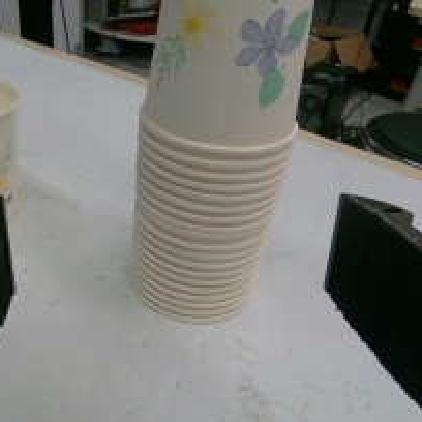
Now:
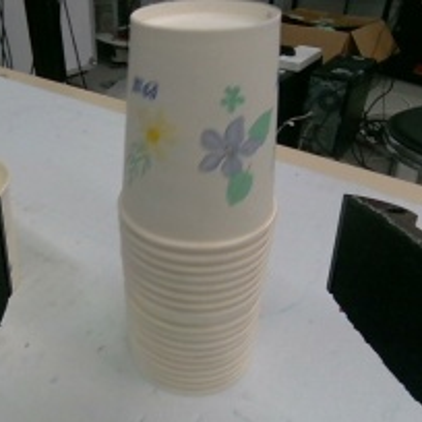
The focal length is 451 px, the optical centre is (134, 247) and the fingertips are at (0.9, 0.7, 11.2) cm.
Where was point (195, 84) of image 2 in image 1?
out of view
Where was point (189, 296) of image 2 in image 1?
[206, 207]
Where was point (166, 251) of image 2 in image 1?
[189, 155]
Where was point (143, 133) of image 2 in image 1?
[181, 24]
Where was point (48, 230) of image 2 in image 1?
[46, 172]
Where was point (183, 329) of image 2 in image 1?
[194, 246]
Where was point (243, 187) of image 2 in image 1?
[275, 88]
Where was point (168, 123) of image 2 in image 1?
[209, 10]
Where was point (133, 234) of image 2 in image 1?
[155, 140]
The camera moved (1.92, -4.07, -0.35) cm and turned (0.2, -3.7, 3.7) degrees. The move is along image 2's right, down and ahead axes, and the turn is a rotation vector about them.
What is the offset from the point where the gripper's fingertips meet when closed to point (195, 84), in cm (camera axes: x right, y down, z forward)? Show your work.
Match in image 1: out of view, so can't triangulate
Depth ≈ 14.9 cm
Right of the camera = (x - centre x) × depth / focal length = (195 - 134) × 14.9 / 451 = 2.0 cm
Down from the camera = (y - centre y) × depth / focal length = (84 - 247) × 14.9 / 451 = -5.4 cm
Offset = (right, down, depth) - fingertips = (2.0, -5.4, 14.9) - (0.9, 0.7, 11.2) = (1.1, -6.1, 3.7) cm
Between the fingers? no
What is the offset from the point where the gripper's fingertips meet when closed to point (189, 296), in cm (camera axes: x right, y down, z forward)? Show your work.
Match in image 1: (206, 207)
Lens distortion: small
Corrected for the turn = (206, 207) rotated by (-0.2, 3.7, -3.7) degrees = (233, 203)
Parallax in y = 203 - 296 = -93 px
Pixels from centre = 203 - 247 = -44 px
Depth = (focal length × move down - pixels from centre × move ahead) / parallax = (451 × (-4.07) - (-44) × (-0.35)) / (-93) = (-1835.57 - 15.4) / (-93) = -1850.97 / (-93) = 19.9 cm
Right of the camera = (x - centre x) × depth / focal length = (189 - 134) × 19.9 / 451 = 2.4 cm
Down from the camera = (y - centre y) × depth / focal length = (296 - 247) × 19.9 / 451 = 2.2 cm
Offset = (right, down, depth) - fingertips = (2.4, 2.2, 19.9) - (0.9, 0.7, 11.2) = (1.5, 1.5, 8.7) cm
Between the fingers? no
